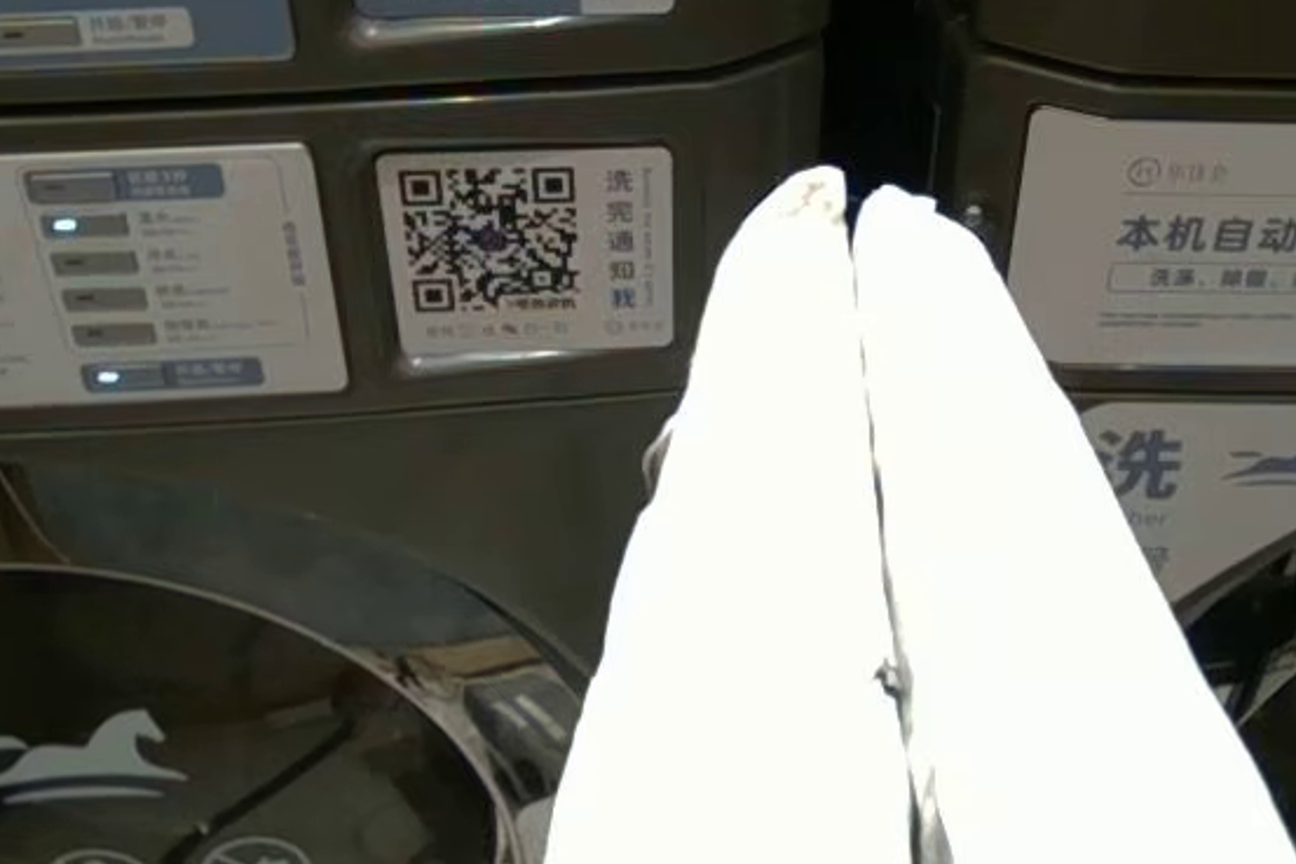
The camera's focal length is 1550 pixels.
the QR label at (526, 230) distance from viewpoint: 21.6 inches
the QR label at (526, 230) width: 3.9 inches
